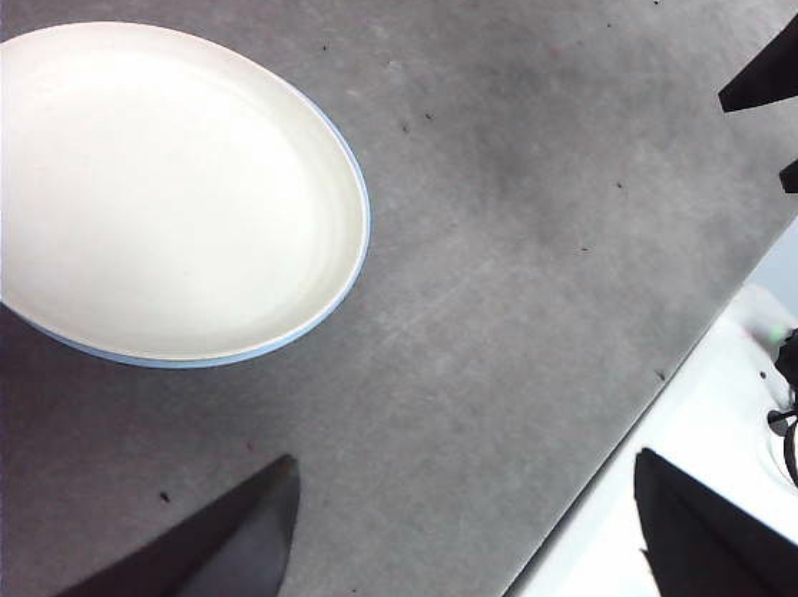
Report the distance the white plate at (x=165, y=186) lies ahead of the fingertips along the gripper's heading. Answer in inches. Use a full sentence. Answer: Looking down the gripper's axis, the fingertips are behind the white plate at (x=165, y=186) by 8.3 inches.
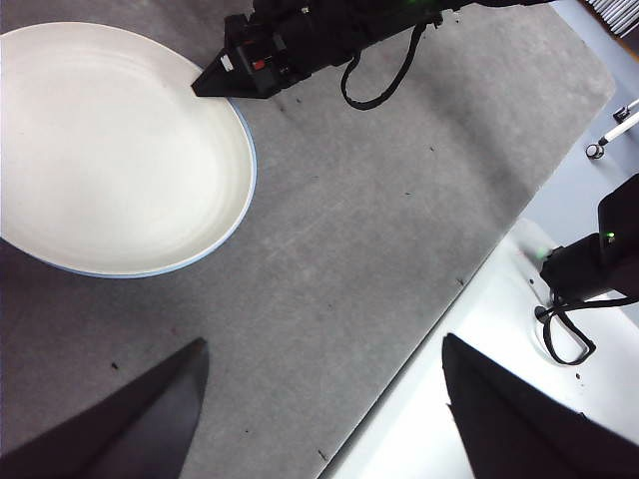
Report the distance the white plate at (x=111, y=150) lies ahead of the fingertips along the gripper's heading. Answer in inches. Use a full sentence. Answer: Looking down the gripper's axis, the fingertips are behind the white plate at (x=111, y=150) by 8.9 inches.
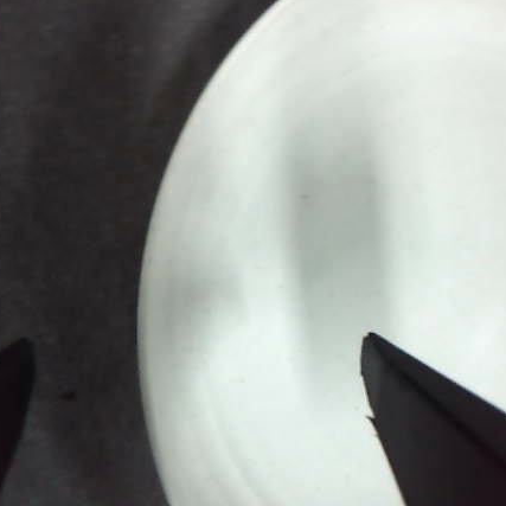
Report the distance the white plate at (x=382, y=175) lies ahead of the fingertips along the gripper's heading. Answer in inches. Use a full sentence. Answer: Looking down the gripper's axis, the fingertips are behind the white plate at (x=382, y=175) by 1.9 inches.
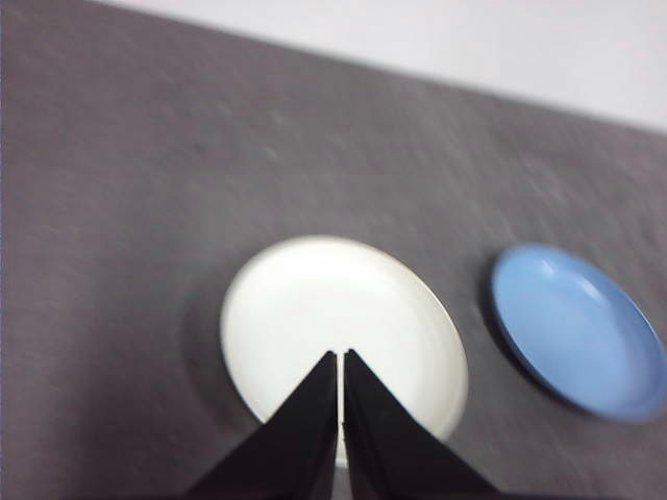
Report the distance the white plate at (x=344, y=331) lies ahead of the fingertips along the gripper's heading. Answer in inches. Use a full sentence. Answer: Looking down the gripper's axis, the fingertips are behind the white plate at (x=344, y=331) by 10.0 inches.
